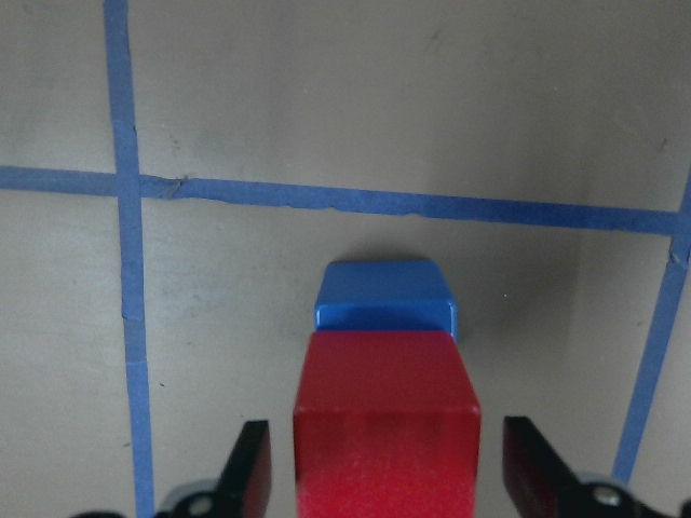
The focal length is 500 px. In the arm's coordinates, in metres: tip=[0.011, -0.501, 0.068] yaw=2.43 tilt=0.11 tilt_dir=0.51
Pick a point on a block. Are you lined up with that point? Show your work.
Block: pixel (387, 412)
Where the gripper would land: (384, 439)
Gap right in the image ≈ 0.000 m
Gap up in the image ≈ 0.020 m
Image right, in the arm's axes = (cos(yaw), sin(yaw)) = (cos(2.43), sin(2.43)) = (-0.757, 0.653)
Image up, in the arm's axes = (-sin(yaw), cos(yaw)) = (-0.653, -0.757)
Move = gap right × image right + gap up × image up = 0.000 × (-0.757, 0.653) + 0.020 × (-0.653, -0.757) = (-0.013, -0.015) m
New position = tip + move = (0.011, -0.501) + (-0.013, -0.015) = (-0.002, -0.516) m
Length of the move = √((-0.013)² + (-0.015)²) = 0.01985 m
Lined up (within 0.02 m)? 0.01985 < 0.02, so yes
